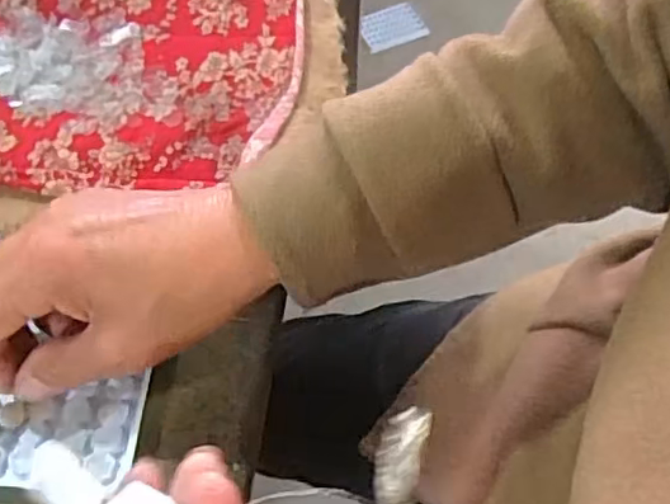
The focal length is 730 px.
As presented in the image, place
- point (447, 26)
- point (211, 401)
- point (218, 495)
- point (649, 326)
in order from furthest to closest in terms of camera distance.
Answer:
point (447, 26) → point (211, 401) → point (649, 326) → point (218, 495)

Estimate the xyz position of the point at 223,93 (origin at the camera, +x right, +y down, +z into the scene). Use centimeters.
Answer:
(-6.0, -8.6, 39.3)

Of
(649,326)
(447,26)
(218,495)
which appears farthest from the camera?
(447,26)

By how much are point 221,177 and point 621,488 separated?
231 millimetres

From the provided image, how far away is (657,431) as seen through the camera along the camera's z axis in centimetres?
23.7

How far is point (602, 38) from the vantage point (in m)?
0.291

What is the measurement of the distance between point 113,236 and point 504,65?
170 mm

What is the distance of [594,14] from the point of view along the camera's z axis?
0.295 metres

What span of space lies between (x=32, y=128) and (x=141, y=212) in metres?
0.126

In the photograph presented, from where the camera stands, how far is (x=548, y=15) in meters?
0.297

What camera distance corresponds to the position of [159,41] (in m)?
0.409

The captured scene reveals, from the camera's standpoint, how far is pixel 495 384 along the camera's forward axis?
0.461 meters

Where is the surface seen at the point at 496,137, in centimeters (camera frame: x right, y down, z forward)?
(6.5, -4.6, 28.6)

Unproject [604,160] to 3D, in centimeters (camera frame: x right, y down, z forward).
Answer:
(11.4, -3.9, 30.2)

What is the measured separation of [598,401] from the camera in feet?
0.878

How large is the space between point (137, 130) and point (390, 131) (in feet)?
0.523

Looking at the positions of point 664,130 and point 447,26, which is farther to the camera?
point 447,26

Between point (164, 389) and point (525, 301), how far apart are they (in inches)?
10.19

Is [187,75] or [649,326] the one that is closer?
[649,326]

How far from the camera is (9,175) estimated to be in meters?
0.360

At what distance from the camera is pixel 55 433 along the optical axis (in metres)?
0.321

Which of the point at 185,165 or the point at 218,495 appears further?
the point at 185,165

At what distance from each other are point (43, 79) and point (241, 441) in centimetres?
22.1
